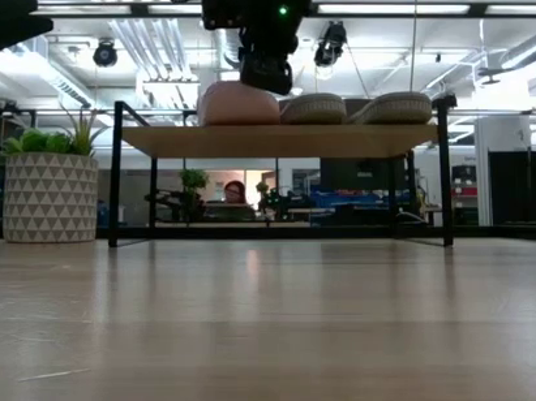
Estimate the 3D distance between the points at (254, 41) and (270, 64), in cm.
6.2
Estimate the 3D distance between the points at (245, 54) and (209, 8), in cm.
6.2
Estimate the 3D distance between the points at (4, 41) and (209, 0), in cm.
22.3
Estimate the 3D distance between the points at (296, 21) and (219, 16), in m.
0.086
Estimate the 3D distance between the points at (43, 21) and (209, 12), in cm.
18.0
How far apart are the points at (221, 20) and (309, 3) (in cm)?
9.8
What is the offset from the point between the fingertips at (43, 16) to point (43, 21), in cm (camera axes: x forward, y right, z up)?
3.0, -1.4, 0.6
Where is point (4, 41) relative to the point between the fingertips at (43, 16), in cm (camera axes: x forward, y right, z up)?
2.8, -5.5, -1.6
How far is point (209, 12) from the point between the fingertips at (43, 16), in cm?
16.6
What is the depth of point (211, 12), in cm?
43.8
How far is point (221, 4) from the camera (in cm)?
43.2
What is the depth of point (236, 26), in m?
0.468
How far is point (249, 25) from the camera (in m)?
0.460
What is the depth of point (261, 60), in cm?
43.7
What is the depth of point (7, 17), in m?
0.384
